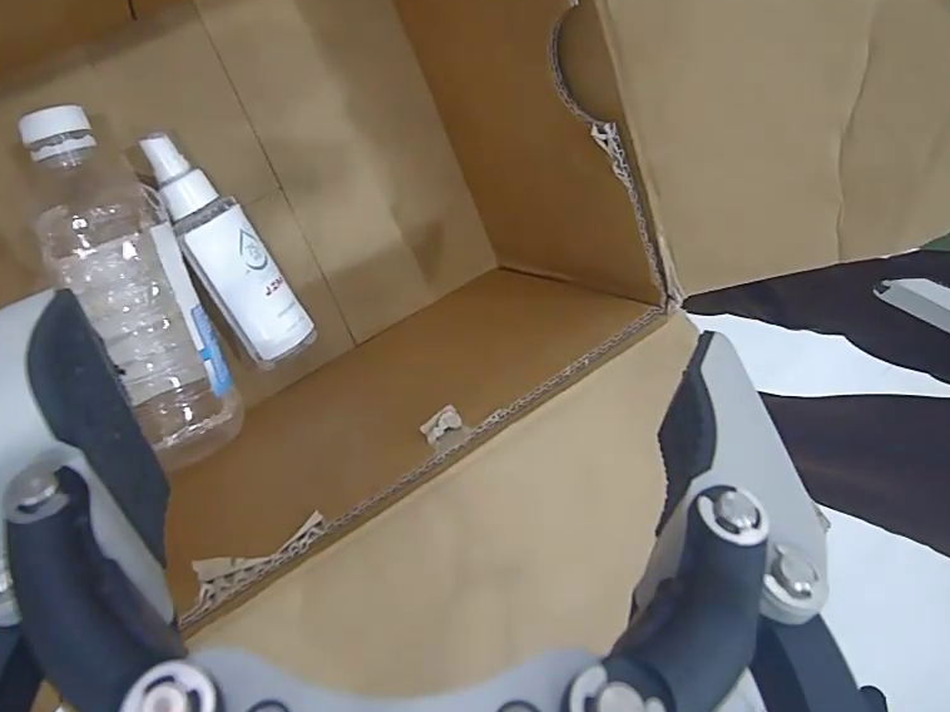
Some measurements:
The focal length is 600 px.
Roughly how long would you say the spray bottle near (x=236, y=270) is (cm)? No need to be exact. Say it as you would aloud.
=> fourteen centimetres
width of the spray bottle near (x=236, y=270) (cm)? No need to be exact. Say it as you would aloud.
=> four centimetres
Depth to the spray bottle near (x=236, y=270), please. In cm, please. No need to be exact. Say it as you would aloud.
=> thirty-two centimetres
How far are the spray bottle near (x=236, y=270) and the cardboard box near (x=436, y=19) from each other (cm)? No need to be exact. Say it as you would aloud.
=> eighteen centimetres
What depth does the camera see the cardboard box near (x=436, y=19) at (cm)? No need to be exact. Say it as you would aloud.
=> thirty-three centimetres
